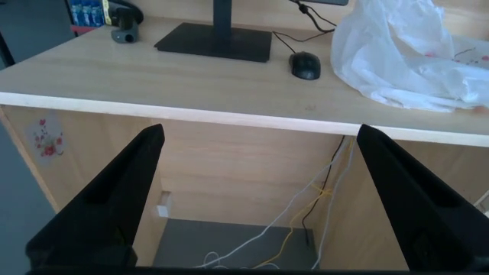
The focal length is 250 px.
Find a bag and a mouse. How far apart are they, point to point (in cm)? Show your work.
Bag: at (415, 67), depth ≈ 33.2 cm
Mouse: at (304, 61), depth ≈ 41.5 cm
Difference in the image plane ≈ 13.5 cm
Depth difference = 41.5 − 33.2 = 8.3 cm
Total distance = √(difference in the image plane² + depth difference²) = √(13.5² + 8.3²) = 15.8 cm
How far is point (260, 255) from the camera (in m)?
1.054
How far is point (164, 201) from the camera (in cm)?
104.0
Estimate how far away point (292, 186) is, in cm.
100.2
